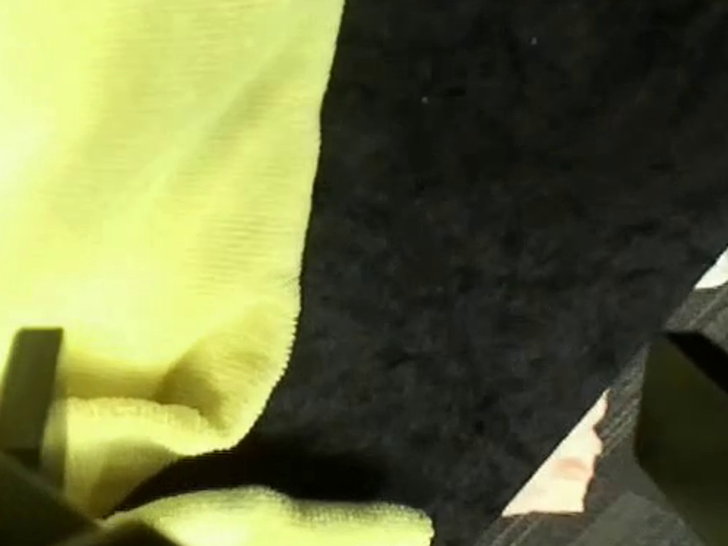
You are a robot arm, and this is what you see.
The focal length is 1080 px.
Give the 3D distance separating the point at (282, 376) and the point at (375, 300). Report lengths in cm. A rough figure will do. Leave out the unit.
3
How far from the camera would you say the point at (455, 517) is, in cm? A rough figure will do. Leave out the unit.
30
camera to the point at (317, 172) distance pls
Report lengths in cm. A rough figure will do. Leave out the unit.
24
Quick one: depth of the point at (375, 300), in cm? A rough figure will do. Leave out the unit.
26
